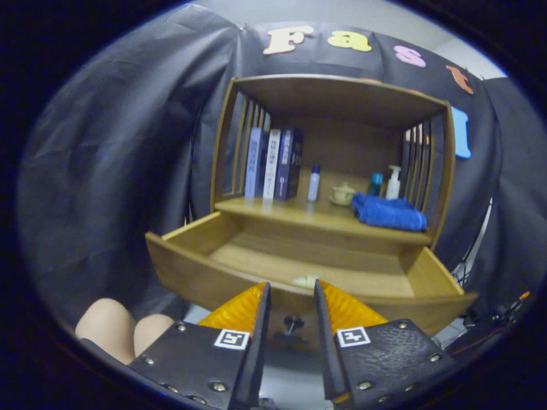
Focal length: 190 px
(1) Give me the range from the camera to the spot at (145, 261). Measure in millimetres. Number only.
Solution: 590
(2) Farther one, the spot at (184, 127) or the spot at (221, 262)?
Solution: spot at (184, 127)
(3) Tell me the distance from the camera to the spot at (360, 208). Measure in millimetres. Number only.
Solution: 418
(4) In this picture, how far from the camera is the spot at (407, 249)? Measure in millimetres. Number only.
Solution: 390
